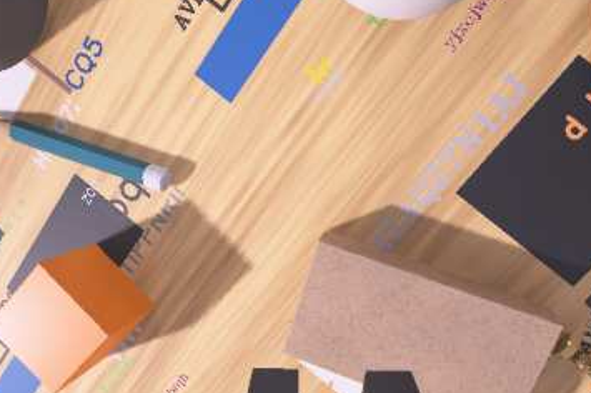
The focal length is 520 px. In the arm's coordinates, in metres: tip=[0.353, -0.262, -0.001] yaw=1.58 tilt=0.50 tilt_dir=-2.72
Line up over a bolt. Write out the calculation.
Bolt: pixel (586, 363)
Going straight down, the gripper lands at: (361, 274)
Gap right in the picture ≈ 0.091 m
Gap up in the picture ≈ -0.034 m
Picture right, in the arm's axes = (cos(yaw), sin(yaw)) = (cos(1.58), sin(1.58)) = (-0.009, 1.000)
Picture up, in the arm's axes = (-sin(yaw), cos(yaw)) = (-1.000, -0.009)
Move = gap right * picture right + gap up * picture up = 0.091 * (-0.009, 1.000) + (-0.034) * (-1.000, -0.009) = (0.033, 0.091) m
Target = tip + move = (0.353, -0.262) + (0.033, 0.091) = (0.386, -0.171) m
Distance to move = sqrt(0.033^2 + 0.091^2) = 0.097 m
Lined up before the move (within 0.02 m)? 0.097 >= 0.02, so no
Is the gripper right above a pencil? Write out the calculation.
Pencil: pixel (84, 152)
Going straight down, the gripper lands at: (361, 274)
Gap right in the picture ≈ -0.128 m
Gap up in the picture ≈ 0.045 m
Picture right, in the arm's axes = (cos(yaw), sin(yaw)) = (cos(1.58), sin(1.58)) = (-0.009, 1.000)
Picture up, in the arm's axes = (-sin(yaw), cos(yaw)) = (-1.000, -0.009)
Move = gap right * picture right + gap up * picture up = -0.128 * (-0.009, 1.000) + 0.045 * (-1.000, -0.009) = (-0.044, -0.128) m
Target = tip + move = (0.353, -0.262) + (-0.044, -0.128) = (0.309, -0.390) m
Distance to move = sqrt((-0.044)^2 + (-0.128)^2) = 0.135 m
Lined up (within 0.02 m)? 0.135 >= 0.02, so no
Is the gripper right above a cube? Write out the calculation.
Cube: pixel (70, 315)
Going straight down, the gripper lands at: (361, 274)
Gap right in the picture ≈ -0.118 m
Gap up in the picture ≈ -0.021 m
Picture right, in the arm's axes = (cos(yaw), sin(yaw)) = (cos(1.58), sin(1.58)) = (-0.009, 1.000)
Picture up, in the arm's axes = (-sin(yaw), cos(yaw)) = (-1.000, -0.009)
Move = gap right * picture right + gap up * picture up = -0.118 * (-0.009, 1.000) + (-0.021) * (-1.000, -0.009) = (0.022, -0.118) m
Target = tip + move = (0.353, -0.262) + (0.022, -0.118) = (0.375, -0.380) m
Distance to move = sqrt(0.022^2 + (-0.118)^2) = 0.120 m
Lined up (within 0.02 m)? 0.120 >= 0.02, so no
